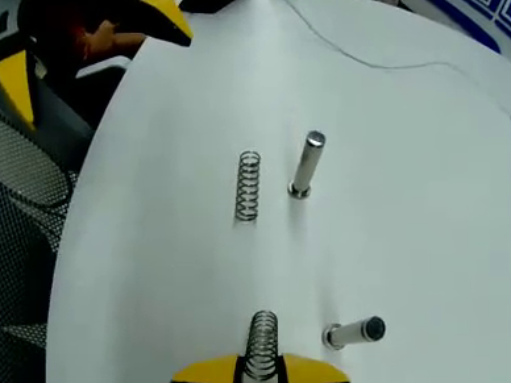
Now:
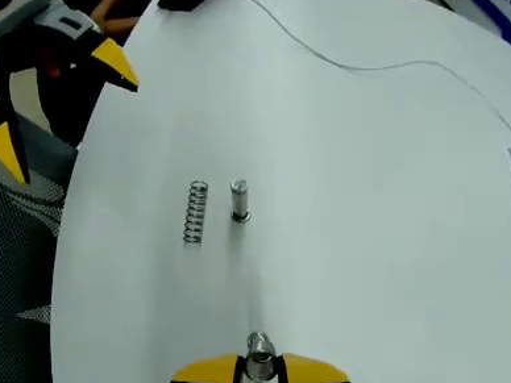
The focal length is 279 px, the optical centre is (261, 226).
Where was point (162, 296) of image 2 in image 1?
[205, 289]
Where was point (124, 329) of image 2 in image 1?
[150, 336]
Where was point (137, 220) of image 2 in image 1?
[169, 199]
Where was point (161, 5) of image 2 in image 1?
[183, 6]
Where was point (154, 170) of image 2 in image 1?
[189, 146]
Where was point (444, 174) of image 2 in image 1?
[478, 160]
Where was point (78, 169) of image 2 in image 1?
[93, 148]
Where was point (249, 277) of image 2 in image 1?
[315, 259]
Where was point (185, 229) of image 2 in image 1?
[237, 207]
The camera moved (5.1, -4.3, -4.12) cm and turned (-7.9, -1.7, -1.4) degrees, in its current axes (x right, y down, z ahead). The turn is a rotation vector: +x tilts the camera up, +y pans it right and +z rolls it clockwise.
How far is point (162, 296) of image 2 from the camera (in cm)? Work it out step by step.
In image 1: (205, 289)
Lens distortion: too large to triangulate
Depth by eye ~ 21.6 cm
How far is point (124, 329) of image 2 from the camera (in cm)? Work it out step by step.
In image 1: (150, 336)
Lens distortion: too large to triangulate
Depth by eye ~ 20.6 cm
